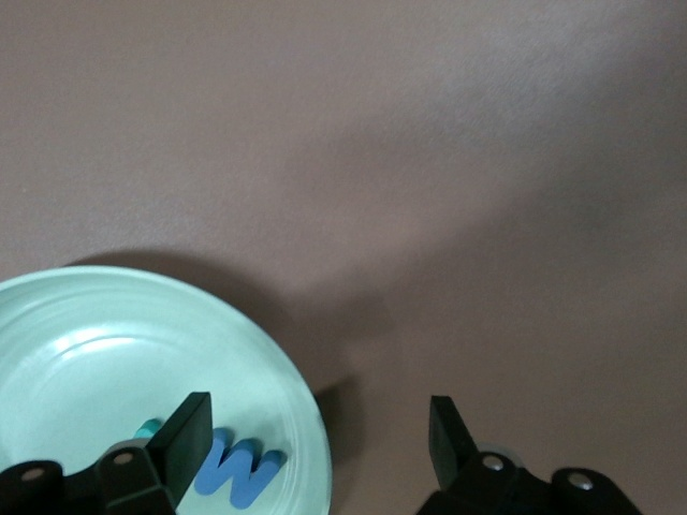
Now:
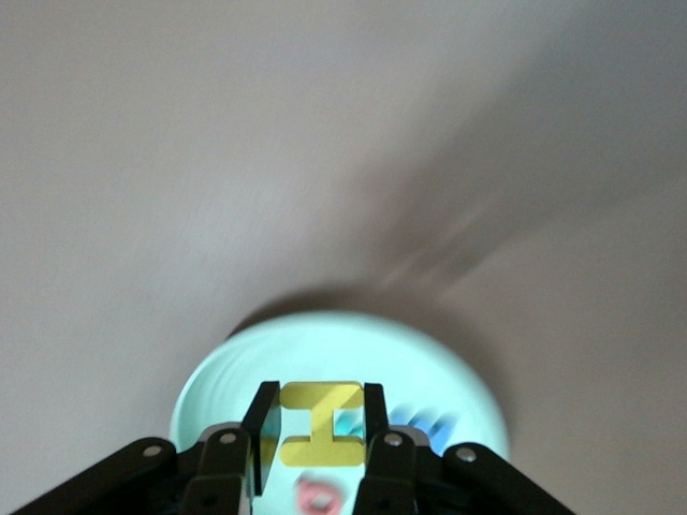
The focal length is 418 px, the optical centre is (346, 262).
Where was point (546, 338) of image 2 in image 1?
[410, 376]
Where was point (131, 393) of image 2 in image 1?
out of view
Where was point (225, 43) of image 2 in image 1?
out of view
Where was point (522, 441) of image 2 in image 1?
[358, 498]
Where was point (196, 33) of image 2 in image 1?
out of view
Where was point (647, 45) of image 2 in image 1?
[555, 106]
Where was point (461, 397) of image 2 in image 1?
[302, 422]
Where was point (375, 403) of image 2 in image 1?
on the gripper
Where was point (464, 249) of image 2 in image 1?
[349, 251]
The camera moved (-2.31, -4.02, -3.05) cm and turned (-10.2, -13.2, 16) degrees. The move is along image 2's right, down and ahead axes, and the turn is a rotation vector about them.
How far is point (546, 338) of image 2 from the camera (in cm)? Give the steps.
Match in image 1: (410, 376)
Lens distortion: small
Corrected for the turn = (410, 376) rotated by (10.2, 13.2, -16) degrees = (530, 268)
Disparity in y = 268 - 338 = -70 px
Pixels from centre = 268 - 262 = 6 px
Depth = (focal length × move down - pixels from centre × move ahead) / disparity = (418 × (-4.02) - 6 × (-3.05)) / (-70) = (-1680.36 - (-18.3)) / (-70) = -1662.06 / (-70) = 23.7 cm
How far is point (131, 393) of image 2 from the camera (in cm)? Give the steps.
Match in image 1: out of view, so can't triangulate
Depth ≈ 27.9 cm
